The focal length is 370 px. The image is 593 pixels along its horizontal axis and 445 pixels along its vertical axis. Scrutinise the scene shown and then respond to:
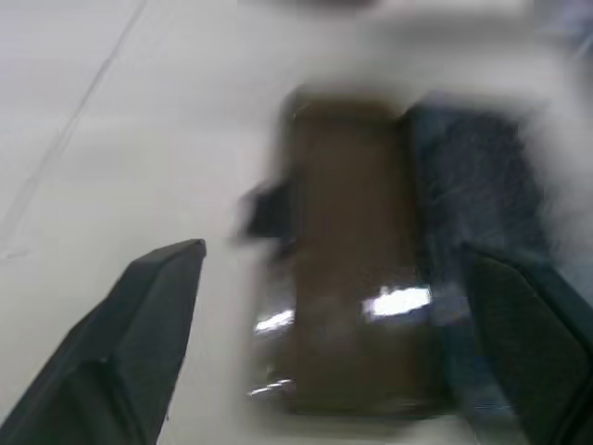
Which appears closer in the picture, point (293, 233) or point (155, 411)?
point (155, 411)

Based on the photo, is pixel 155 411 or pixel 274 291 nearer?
pixel 155 411

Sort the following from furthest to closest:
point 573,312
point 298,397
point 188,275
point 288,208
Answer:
point 288,208 > point 298,397 > point 188,275 > point 573,312

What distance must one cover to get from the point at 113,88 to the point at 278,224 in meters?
0.176

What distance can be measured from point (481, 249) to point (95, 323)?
85 millimetres

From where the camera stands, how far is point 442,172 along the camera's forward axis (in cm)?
21.1

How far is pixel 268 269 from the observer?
18.3 centimetres

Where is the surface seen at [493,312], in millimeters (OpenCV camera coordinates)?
(44, 20, 82)

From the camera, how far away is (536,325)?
6.7 centimetres

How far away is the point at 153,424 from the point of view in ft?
0.223

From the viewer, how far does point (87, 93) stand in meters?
0.262

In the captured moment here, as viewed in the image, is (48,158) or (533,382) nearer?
(533,382)

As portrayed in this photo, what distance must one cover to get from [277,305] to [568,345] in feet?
0.415

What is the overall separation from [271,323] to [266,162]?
10.2cm

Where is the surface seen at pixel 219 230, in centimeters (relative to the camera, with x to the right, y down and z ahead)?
(-4.2, 0.3, 19.8)

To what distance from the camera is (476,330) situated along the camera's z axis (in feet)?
0.293

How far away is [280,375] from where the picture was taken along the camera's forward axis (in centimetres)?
15.4

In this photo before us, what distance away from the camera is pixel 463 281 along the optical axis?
9.6 centimetres

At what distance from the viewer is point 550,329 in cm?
6.4

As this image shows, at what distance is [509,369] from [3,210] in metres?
0.245

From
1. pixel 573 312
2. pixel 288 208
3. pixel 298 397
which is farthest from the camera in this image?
pixel 288 208

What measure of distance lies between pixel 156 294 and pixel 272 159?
166 mm

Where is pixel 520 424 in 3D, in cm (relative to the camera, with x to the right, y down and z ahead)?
(4.6, 4.1, 7.4)
